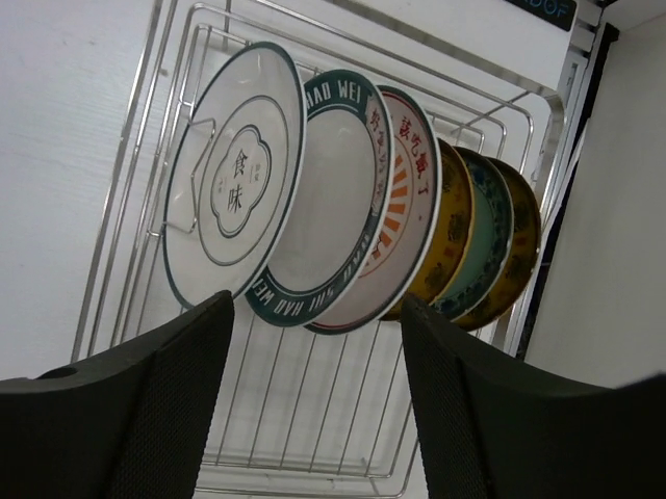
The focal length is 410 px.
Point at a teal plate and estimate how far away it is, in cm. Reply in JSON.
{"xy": [484, 262], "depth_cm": 28.8}
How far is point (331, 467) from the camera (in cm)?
42.7
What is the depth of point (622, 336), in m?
0.42
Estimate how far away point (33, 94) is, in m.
0.31
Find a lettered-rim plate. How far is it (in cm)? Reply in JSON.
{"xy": [287, 189], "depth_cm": 20.6}
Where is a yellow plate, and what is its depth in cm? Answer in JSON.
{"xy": [523, 254], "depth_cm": 29.2}
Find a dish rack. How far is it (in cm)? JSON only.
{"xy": [313, 421], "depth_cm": 41.5}
